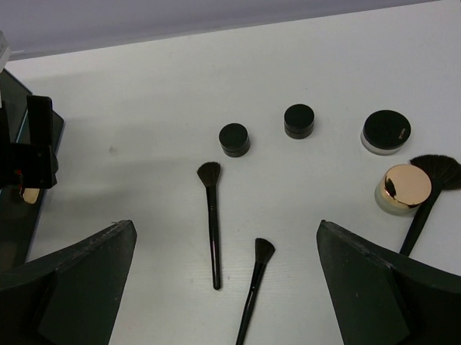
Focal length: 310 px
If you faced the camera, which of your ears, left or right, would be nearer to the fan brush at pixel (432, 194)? left
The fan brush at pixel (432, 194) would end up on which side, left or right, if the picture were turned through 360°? right
